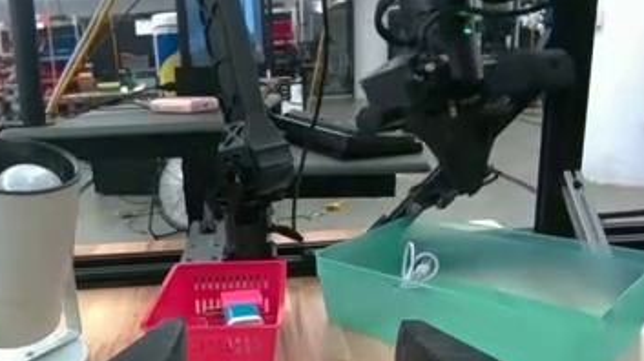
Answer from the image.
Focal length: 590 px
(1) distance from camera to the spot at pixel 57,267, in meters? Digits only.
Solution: 0.443
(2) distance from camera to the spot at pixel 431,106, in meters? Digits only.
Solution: 0.520
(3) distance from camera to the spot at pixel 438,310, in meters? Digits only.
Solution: 0.487
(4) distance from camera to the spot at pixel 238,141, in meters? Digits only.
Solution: 0.640
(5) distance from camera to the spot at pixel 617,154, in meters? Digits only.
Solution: 3.844
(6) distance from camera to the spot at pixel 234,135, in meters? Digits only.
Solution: 0.647
